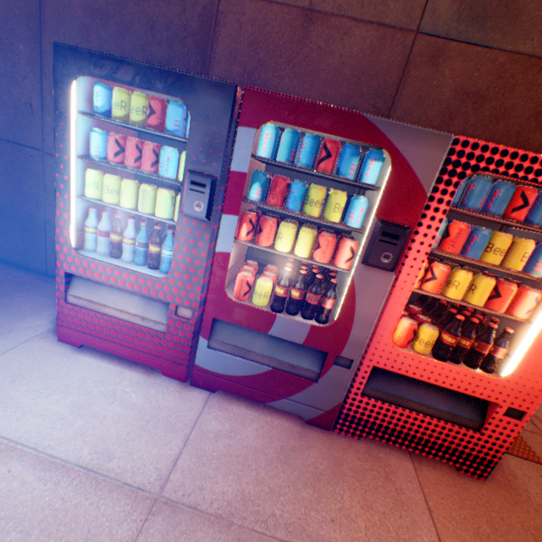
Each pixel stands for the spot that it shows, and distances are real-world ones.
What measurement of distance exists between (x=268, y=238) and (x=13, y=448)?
1.79 m

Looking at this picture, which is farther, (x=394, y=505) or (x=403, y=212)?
(x=394, y=505)

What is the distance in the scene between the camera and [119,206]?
1.93 m

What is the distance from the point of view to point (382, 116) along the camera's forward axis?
2.11m

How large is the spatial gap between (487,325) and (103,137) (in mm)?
2816

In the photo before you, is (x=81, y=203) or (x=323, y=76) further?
(x=323, y=76)

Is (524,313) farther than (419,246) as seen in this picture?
Yes

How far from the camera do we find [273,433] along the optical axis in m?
1.87

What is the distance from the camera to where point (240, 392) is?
203cm

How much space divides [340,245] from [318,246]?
0.15m

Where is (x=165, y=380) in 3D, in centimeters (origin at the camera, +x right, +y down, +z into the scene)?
(-80, 84, 206)

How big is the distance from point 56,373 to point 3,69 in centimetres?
278

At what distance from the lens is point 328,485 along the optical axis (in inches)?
63.9

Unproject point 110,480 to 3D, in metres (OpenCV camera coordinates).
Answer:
(-0.82, 1.07, 1.38)

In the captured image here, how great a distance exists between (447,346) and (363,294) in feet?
2.23

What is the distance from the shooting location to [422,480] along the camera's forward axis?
180 centimetres

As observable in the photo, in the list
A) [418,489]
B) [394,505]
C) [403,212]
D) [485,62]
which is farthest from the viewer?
[485,62]

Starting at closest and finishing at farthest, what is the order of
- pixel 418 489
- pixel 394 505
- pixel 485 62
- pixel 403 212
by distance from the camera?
pixel 403 212 → pixel 394 505 → pixel 418 489 → pixel 485 62

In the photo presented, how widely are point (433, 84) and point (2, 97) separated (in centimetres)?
376

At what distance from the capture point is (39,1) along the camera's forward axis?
7.41 feet

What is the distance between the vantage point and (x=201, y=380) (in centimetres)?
206

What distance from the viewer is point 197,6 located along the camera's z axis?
209cm

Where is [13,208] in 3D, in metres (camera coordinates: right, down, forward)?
(-2.74, -0.66, 2.88)
